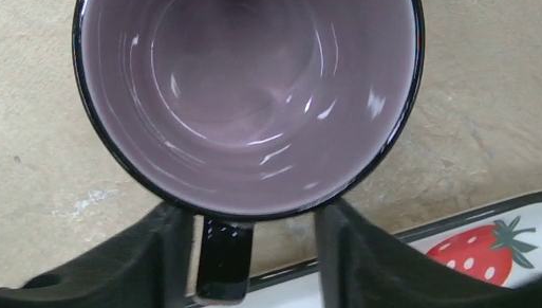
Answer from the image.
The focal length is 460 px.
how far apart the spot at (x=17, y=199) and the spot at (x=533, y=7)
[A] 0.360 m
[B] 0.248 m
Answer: B
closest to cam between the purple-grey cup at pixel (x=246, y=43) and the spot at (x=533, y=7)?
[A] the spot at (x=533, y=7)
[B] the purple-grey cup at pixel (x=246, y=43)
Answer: B
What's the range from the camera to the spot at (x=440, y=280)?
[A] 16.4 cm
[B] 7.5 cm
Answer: B
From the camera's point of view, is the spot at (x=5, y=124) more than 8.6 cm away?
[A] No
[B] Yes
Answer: B
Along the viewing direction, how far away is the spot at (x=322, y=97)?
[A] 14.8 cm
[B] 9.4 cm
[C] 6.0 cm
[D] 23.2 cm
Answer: A
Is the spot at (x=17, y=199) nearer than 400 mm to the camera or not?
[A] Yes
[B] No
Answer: A
